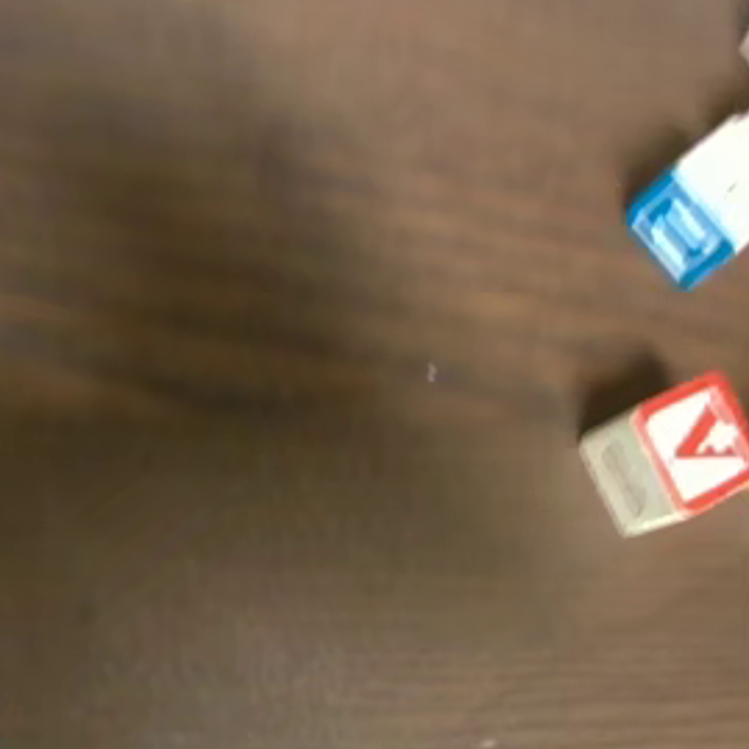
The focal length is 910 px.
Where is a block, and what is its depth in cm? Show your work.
Location: (669, 460)
Opposite edges: (603, 492), (745, 421)
Span in the image = sqrt((745 - 603)^2 + (492 - 421)^2) = 159 px
True span ≈ 4.1 cm
Depth = focal length * true span / span in the image = 910 * 4.1 / 159 = 23.5 cm
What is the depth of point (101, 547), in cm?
20.6
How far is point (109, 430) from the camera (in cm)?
21.3
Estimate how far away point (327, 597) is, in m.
0.219
